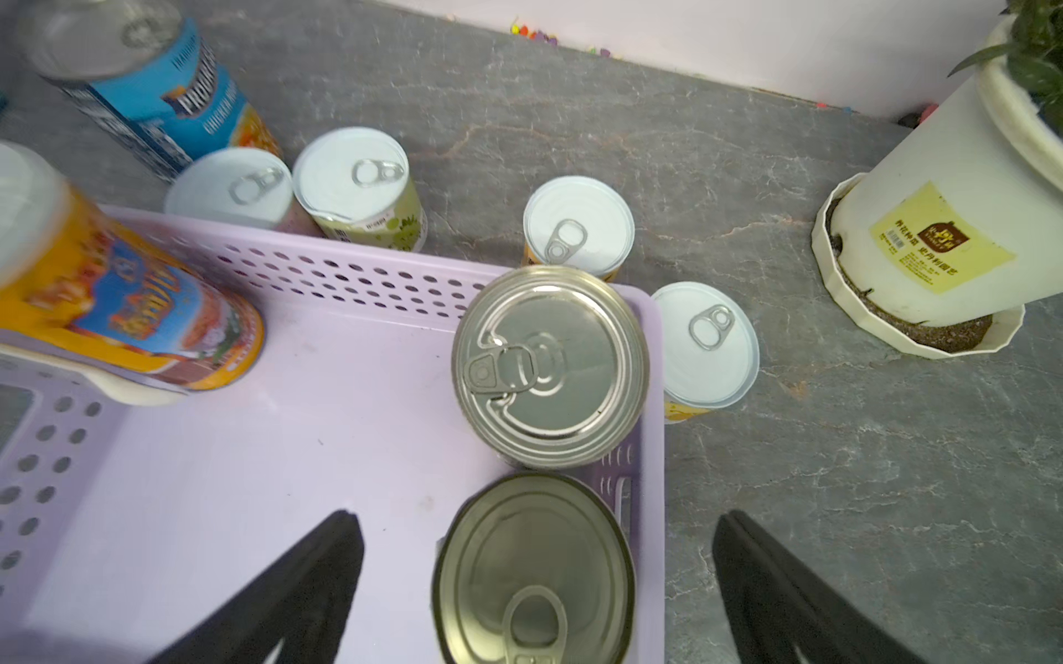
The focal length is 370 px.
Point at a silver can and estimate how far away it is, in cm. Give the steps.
Pixel: (532, 576)
Edges: (435, 567), (633, 567)
Size in the image = 633 - 435 = 198 px
True size ≈ 7.2 cm
Distance from the camera = focal length × true size / size in the image = 370 × 7.2 / 198 = 13.5 cm
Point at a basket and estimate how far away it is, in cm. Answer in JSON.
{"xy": [260, 460], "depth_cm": 23.7}
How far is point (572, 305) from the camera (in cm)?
16.3
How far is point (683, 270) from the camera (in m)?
0.313
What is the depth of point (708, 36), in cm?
37.3
